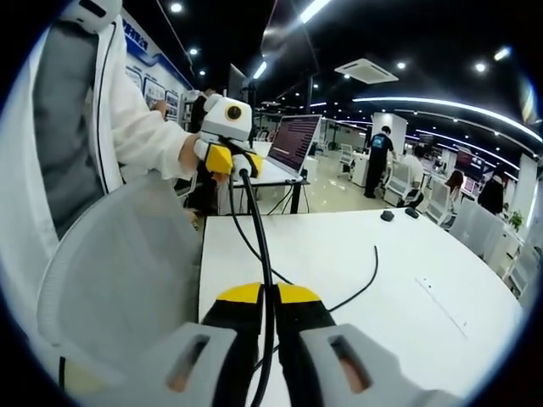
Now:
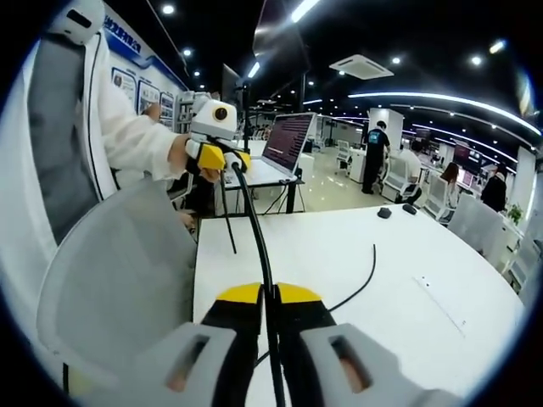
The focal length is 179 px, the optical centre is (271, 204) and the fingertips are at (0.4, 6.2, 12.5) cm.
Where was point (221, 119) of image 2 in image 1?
[234, 118]
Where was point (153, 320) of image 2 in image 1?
[157, 317]
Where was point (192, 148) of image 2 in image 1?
[200, 148]
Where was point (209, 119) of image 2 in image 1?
[221, 118]
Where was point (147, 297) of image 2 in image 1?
[151, 293]
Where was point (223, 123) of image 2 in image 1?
[236, 122]
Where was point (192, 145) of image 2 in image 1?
[200, 145]
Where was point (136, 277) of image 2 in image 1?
[140, 274]
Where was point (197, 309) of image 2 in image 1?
[201, 308]
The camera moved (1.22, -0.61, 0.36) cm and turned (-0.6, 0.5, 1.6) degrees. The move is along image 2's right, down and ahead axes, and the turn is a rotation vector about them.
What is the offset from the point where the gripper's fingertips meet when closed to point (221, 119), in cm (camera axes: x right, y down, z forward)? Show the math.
In image 1: (234, 118)
Lens distortion: too large to triangulate
Depth ≈ 26.6 cm
Right of the camera ≈ -8.5 cm
Down from the camera ≈ -14.2 cm
From the fingertips = (right, down, depth) - fingertips = (-8.5, -14.2, 26.6) - (0.4, 6.2, 12.5) = (-8.9, -20.4, 14.1) cm
Is that point where the fingertips would close? no
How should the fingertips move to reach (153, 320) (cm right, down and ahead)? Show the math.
In image 1: (157, 317)
Lens distortion: too large to triangulate
Depth ≈ 21.1 cm
Right of the camera ≈ -20.5 cm
Down from the camera ≈ 20.2 cm
From the fingertips = (right, down, depth) - fingertips = (-20.5, 20.2, 21.1) - (0.4, 6.2, 12.5) = (-20.9, 14.0, 8.6) cm
Is that point where the fingertips would close? no
